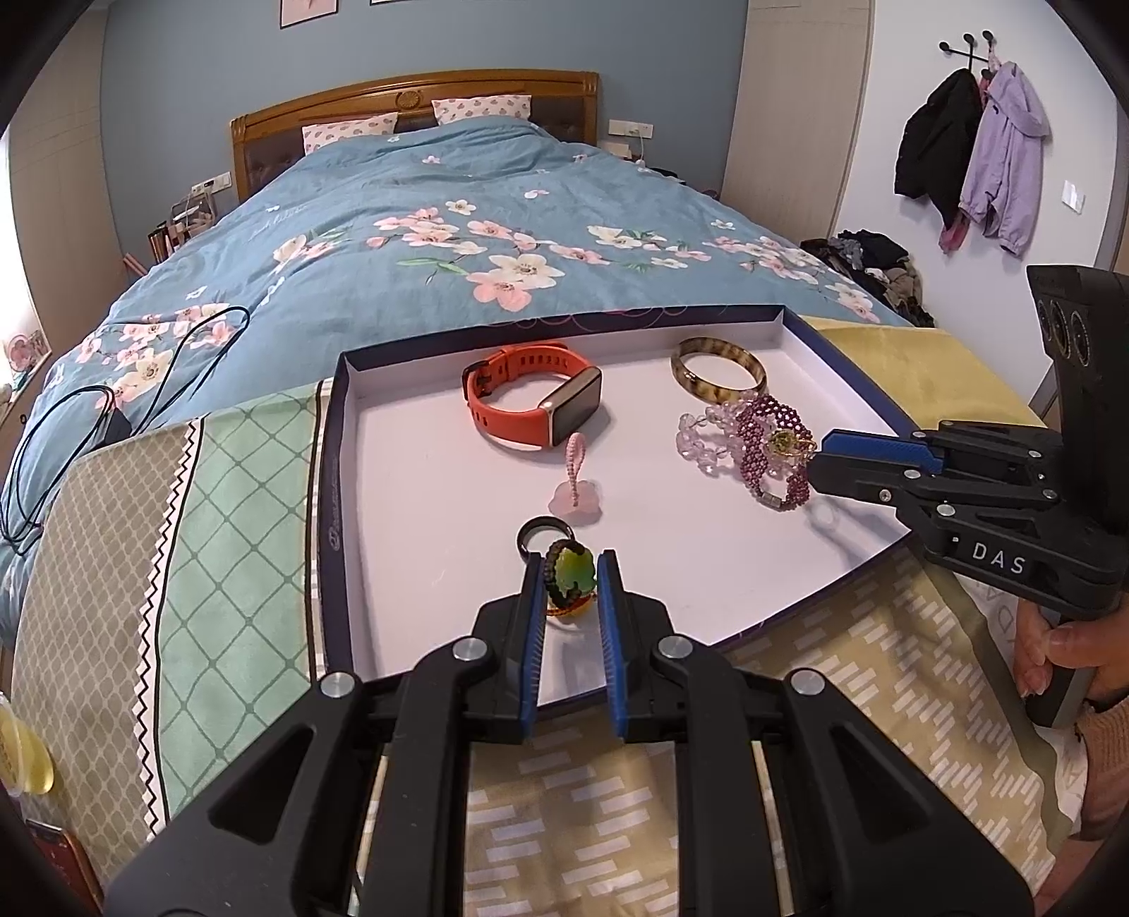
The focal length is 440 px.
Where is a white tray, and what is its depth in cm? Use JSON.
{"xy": [432, 501], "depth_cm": 18.0}
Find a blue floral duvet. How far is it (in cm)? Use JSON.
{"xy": [480, 221], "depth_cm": 68.2}
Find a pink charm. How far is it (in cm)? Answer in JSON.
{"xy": [574, 501], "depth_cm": 17.3}
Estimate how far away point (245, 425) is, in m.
0.201
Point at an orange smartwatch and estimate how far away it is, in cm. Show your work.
Location: (574, 403)
Opposite edges: (468, 404), (600, 388)
Span in pixels = √((600 − 468)² + (404 − 388)²) = 133 px
True span ≈ 6.4 cm
Distance = focal length × true span ÷ span in pixels = 440 × 6.4 ÷ 133 = 21.2 cm
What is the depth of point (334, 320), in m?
0.382
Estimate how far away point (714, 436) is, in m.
0.216
